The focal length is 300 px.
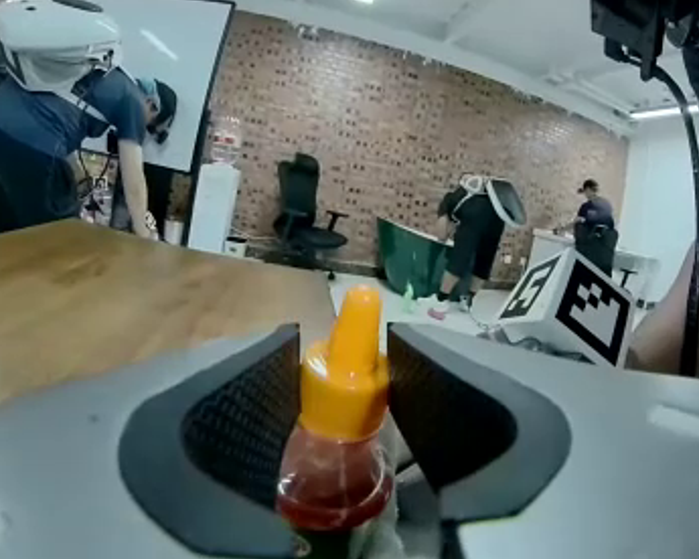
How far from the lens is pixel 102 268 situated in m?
0.43

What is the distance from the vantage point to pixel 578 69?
9.257 feet

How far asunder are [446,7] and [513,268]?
335.4 centimetres

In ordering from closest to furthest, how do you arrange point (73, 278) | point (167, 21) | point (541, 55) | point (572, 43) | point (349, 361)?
point (349, 361)
point (73, 278)
point (167, 21)
point (572, 43)
point (541, 55)

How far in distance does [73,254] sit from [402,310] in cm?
260.8

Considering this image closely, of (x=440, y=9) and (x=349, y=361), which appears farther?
(x=440, y=9)

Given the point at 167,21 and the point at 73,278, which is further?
the point at 167,21

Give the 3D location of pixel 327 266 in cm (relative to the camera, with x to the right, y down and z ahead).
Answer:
(-23.9, -13.6, 333.6)

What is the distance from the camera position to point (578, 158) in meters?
3.66

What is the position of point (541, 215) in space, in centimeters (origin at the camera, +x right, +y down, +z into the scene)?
(265.6, -74.0, 377.4)

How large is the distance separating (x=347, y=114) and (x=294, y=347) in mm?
3340

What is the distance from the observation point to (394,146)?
10.312 feet

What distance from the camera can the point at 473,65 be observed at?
9.815ft

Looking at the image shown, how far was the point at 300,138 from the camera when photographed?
2.94m

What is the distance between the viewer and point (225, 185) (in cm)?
259.1

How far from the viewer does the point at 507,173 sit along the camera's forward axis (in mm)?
3499

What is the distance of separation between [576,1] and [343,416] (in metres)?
3.57

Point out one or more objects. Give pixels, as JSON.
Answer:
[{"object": "small bottle", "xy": [339, 450]}]
